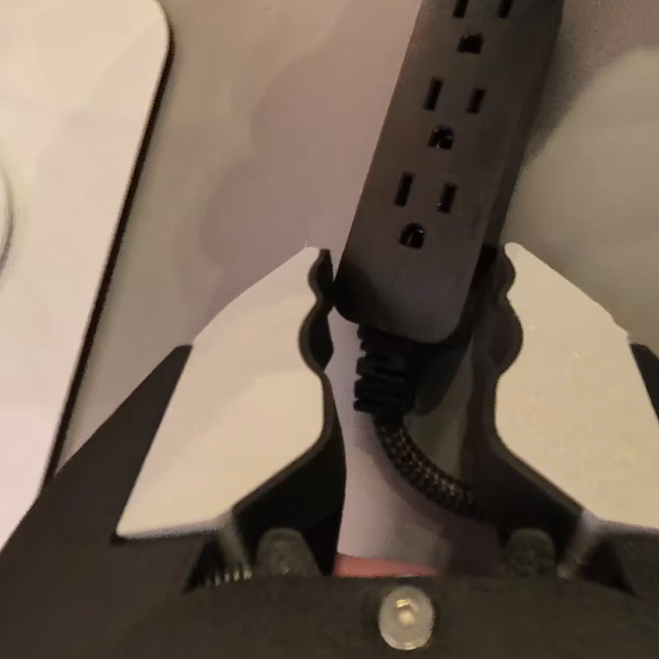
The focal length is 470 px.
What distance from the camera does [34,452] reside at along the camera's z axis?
0.621ft

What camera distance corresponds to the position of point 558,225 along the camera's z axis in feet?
0.432

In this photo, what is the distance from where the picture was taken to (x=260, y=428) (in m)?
0.078

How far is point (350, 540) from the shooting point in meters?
0.150

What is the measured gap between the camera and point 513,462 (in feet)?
0.218

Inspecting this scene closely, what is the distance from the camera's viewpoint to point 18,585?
66 millimetres

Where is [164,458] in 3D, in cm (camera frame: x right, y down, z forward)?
(-2.2, 1.8, 7.7)

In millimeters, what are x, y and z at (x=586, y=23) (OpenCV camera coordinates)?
(85, -100, 132)

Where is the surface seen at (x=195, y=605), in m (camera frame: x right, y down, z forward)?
(-0.013, 0.029, 0.056)

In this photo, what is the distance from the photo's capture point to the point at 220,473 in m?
0.073

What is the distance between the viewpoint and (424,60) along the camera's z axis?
125 mm

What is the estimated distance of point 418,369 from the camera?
13.4cm
